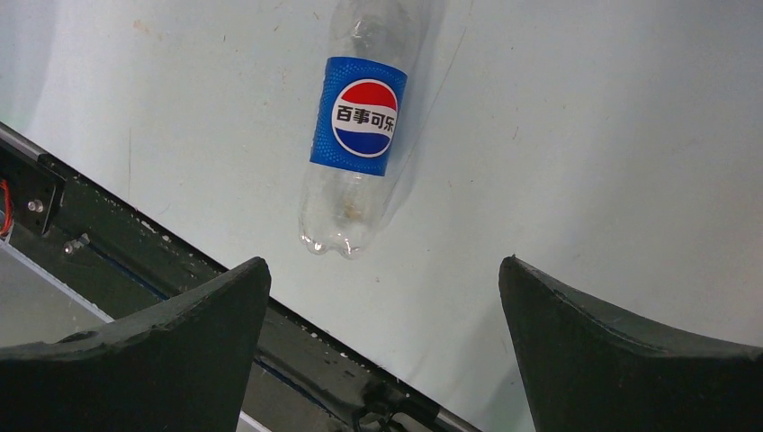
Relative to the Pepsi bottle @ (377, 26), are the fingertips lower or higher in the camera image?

The fingertips are lower in the camera image.

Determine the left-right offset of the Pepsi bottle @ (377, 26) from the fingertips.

Maybe 0.005 meters to the left.

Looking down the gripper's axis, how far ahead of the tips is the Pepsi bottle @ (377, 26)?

0.230 meters or so.

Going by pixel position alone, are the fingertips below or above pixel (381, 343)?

In the picture, the fingertips are above pixel (381, 343).

